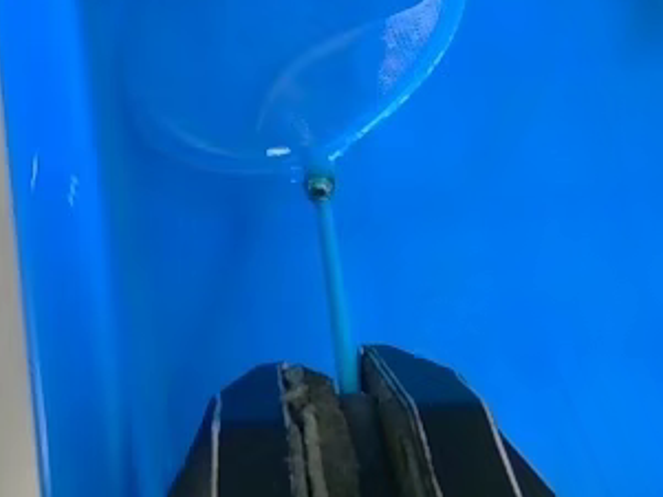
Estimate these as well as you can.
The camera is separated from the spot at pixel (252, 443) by 0.070 meters.
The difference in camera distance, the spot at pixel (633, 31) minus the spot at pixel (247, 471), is 0.131 meters.
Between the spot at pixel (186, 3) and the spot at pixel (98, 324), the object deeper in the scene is the spot at pixel (186, 3).
